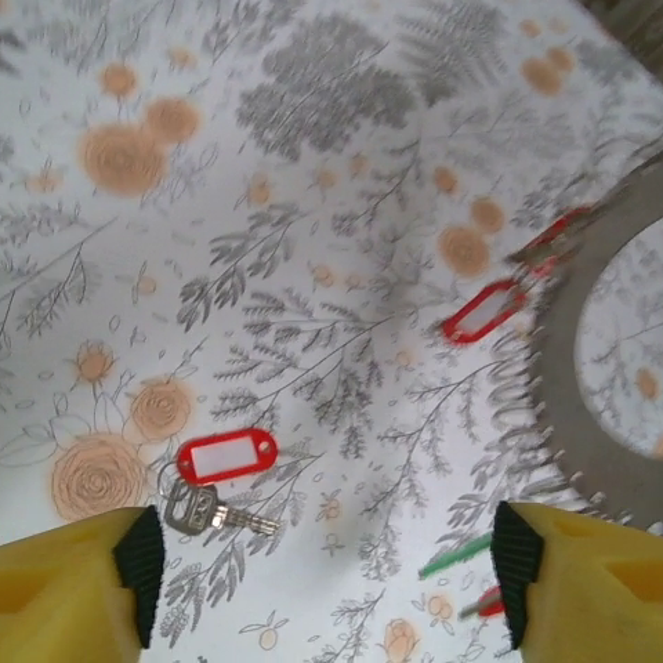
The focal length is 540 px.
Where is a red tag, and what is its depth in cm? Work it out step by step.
Location: (225, 455)
Opposite edges: (177, 467), (277, 444)
Apparent size = √((277 - 177)² + (467 - 444)²) = 103 px
Physical size ≈ 4.9 cm
Depth = focal length × physical size / apparent size = 540 × 4.9 / 103 = 25.7 cm
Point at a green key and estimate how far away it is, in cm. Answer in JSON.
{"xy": [455, 555], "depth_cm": 28.4}
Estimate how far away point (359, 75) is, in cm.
38.7
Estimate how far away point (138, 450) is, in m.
0.249
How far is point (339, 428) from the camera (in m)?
0.287
